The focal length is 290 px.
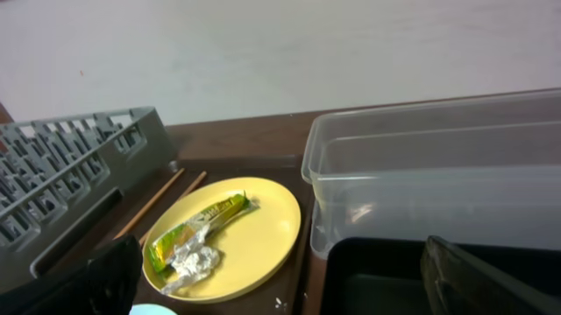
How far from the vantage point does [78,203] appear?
0.38 meters

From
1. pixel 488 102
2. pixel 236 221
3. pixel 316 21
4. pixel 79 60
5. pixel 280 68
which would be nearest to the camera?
pixel 488 102

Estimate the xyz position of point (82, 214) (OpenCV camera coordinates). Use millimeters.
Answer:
(-267, 80, 385)

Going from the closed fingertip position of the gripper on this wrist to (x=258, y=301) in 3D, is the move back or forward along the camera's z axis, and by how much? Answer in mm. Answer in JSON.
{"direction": "forward", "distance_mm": 168}

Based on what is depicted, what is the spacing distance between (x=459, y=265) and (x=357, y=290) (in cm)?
19.9

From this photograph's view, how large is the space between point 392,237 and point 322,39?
1.339ft

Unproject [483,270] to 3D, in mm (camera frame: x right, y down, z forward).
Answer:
(51, 28, 69)

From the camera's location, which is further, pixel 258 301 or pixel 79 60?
pixel 79 60

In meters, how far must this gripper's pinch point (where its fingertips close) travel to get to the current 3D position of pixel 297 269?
0.20

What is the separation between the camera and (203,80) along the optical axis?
0.64 meters

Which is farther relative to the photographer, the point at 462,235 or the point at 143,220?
the point at 143,220

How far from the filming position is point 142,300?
0.946 ft

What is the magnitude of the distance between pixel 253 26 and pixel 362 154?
0.36m

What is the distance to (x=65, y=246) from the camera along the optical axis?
1.170 ft

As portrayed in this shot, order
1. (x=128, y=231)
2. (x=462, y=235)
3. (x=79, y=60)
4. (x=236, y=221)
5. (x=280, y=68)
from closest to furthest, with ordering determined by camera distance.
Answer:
1. (x=462, y=235)
2. (x=236, y=221)
3. (x=128, y=231)
4. (x=280, y=68)
5. (x=79, y=60)

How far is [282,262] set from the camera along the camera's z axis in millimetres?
288

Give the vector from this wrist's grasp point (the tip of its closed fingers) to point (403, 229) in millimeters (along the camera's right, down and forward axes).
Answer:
(112, 30, 156)

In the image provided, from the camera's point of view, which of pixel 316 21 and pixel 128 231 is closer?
pixel 128 231

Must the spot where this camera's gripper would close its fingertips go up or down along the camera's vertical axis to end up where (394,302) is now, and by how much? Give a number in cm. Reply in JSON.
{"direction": "down", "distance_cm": 8.8}

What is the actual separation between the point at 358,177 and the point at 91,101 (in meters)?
0.79

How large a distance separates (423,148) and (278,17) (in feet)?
1.21

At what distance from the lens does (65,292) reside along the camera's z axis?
64mm

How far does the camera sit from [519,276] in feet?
0.73

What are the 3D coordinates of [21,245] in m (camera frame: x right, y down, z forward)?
(-0.289, 0.101, 0.318)

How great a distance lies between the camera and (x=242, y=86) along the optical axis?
62.7 cm

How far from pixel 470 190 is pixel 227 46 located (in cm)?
51.9

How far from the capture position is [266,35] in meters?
0.56
